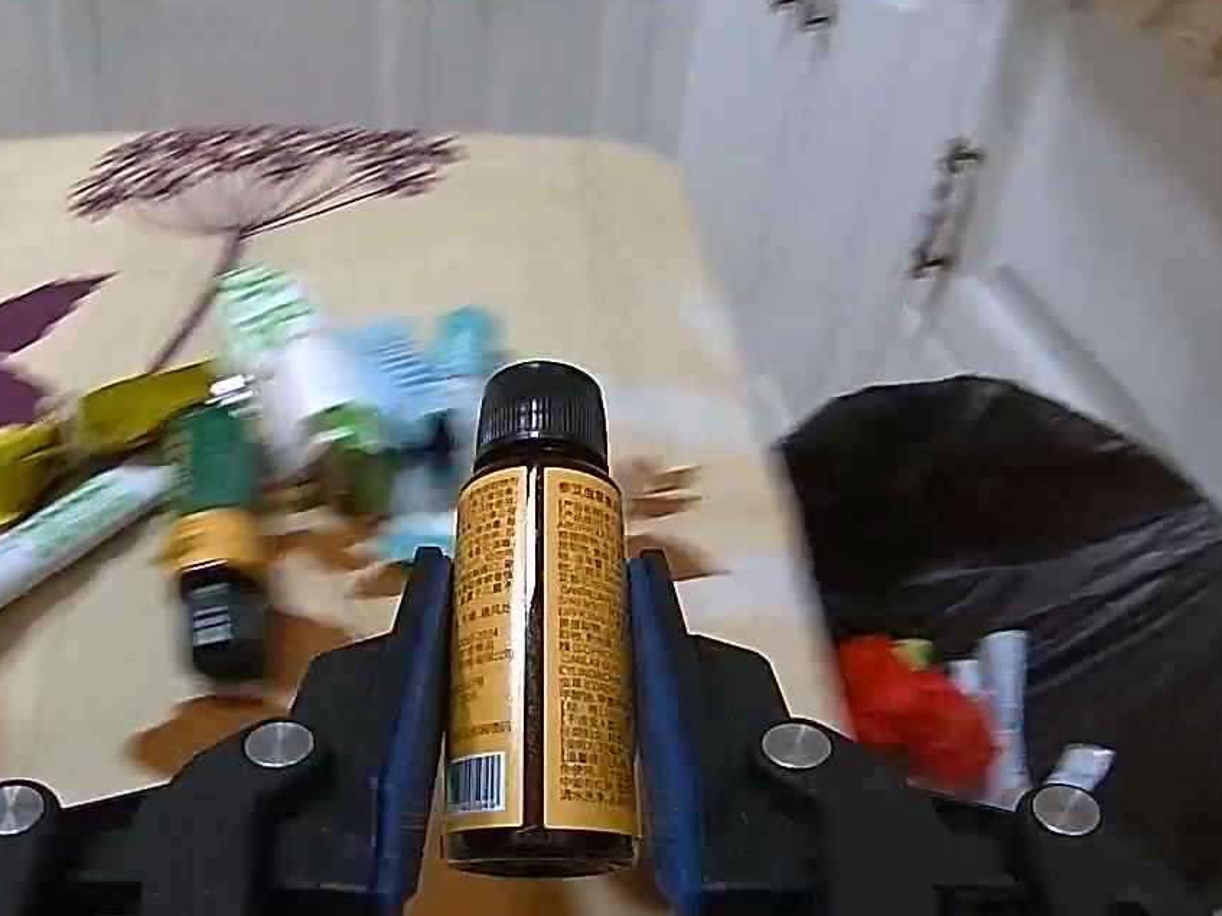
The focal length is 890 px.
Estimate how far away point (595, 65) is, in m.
1.157
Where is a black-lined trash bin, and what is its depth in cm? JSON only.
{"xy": [1059, 566], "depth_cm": 37.6}
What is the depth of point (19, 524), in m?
0.194
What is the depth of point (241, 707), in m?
0.175
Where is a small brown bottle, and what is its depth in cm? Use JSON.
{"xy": [540, 625], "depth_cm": 10.3}
